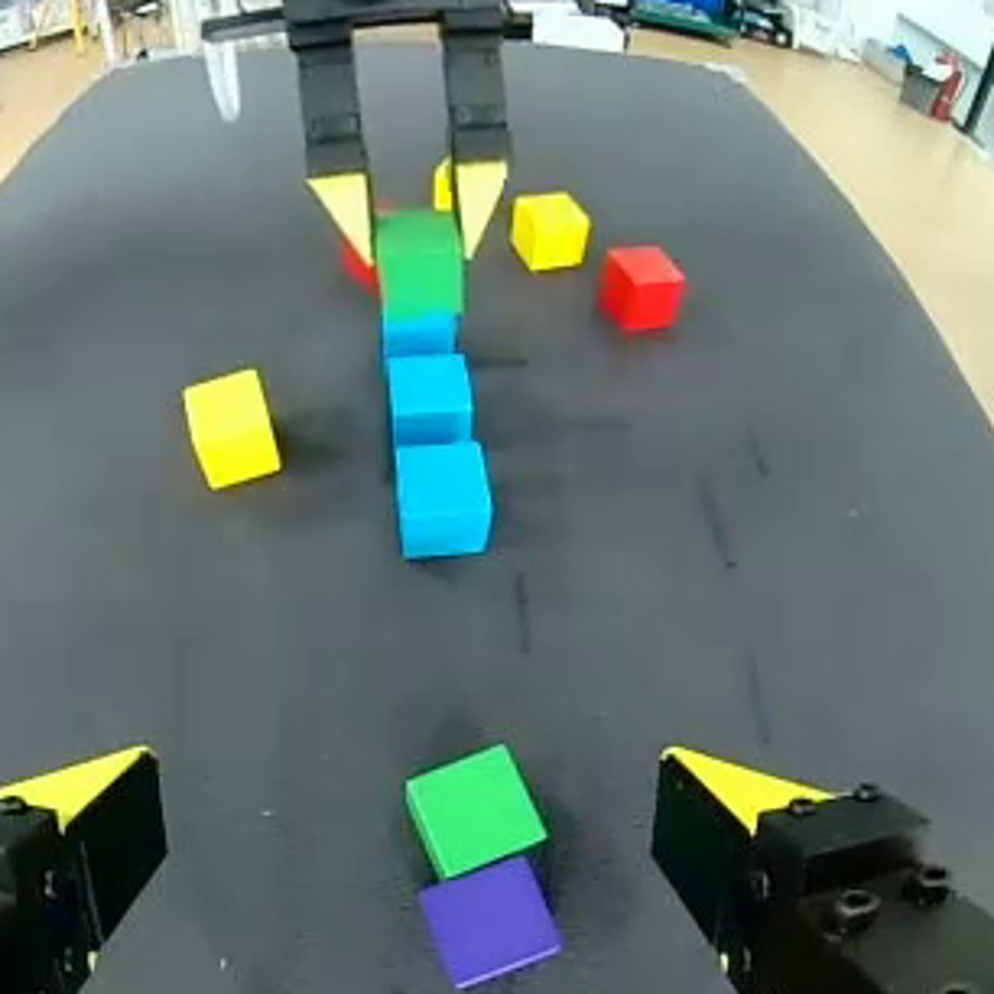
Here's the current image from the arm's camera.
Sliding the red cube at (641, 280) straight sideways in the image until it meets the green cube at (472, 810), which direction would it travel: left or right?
left
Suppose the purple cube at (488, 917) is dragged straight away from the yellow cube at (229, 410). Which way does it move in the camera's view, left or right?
right
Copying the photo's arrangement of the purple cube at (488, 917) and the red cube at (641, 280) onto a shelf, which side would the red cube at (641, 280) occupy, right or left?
right
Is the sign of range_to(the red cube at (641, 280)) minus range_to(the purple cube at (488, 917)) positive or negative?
positive
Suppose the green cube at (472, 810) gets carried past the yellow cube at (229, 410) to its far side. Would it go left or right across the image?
left
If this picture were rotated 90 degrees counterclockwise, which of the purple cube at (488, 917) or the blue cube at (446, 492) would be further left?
the blue cube
